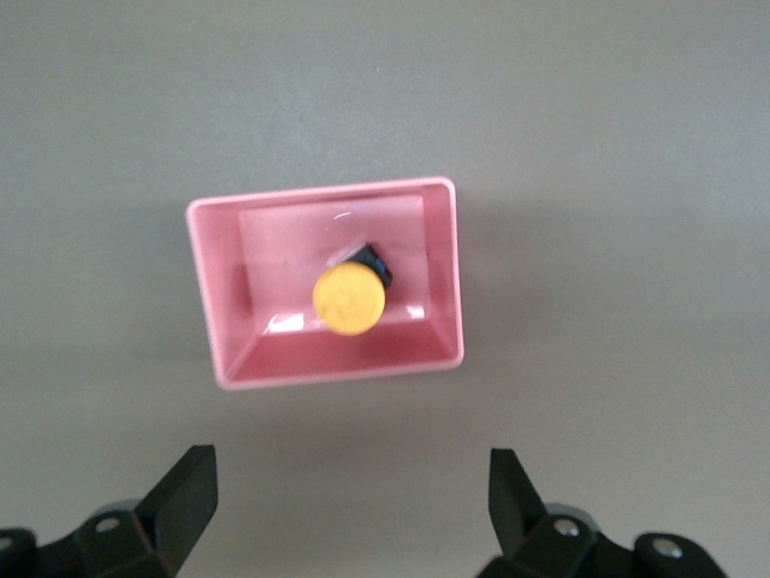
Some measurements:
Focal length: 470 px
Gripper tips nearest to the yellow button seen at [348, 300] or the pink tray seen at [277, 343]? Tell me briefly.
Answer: It would be the yellow button.
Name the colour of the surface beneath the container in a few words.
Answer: Plain grey
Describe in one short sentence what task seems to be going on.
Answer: A gripper seems to be either placing an object in a container or about to pick it out.
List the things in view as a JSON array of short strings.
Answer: ["pink rectangular container", "object with a round yellow top and a dark part", "black gripper fingers", "grey surface"]
